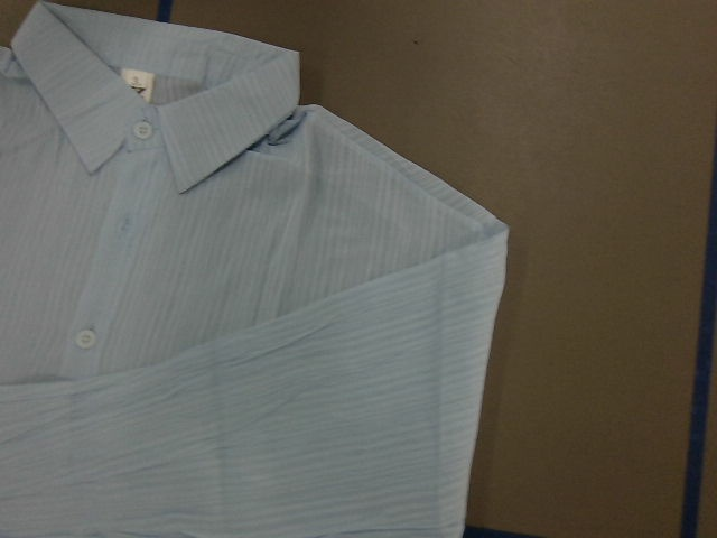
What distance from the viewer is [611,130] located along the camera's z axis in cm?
35.3

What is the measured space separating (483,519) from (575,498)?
0.059 metres

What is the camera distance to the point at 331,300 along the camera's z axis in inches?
13.22

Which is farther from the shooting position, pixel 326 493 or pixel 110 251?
pixel 110 251

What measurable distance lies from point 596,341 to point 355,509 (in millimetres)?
187

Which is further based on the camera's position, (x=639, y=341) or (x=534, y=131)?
(x=534, y=131)

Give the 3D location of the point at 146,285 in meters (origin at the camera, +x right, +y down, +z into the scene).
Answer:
(-0.141, 0.012, 0.341)

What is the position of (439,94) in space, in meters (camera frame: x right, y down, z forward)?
(0.056, -0.120, 0.362)

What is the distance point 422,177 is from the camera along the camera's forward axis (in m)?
0.349

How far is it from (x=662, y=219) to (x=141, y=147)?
0.353 m

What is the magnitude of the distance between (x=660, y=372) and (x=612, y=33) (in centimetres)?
23.4

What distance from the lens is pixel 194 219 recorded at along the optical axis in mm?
346

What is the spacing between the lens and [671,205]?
1.128 ft

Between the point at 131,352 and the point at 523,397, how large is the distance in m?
0.255

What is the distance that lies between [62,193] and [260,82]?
15.7cm

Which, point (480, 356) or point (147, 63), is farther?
point (147, 63)

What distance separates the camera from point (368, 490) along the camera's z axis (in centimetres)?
32.4

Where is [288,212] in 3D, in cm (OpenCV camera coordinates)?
(-4.8, -3.7, 34.5)

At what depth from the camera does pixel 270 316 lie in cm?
33.6

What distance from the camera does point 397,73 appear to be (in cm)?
36.5

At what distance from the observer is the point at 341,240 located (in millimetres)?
344
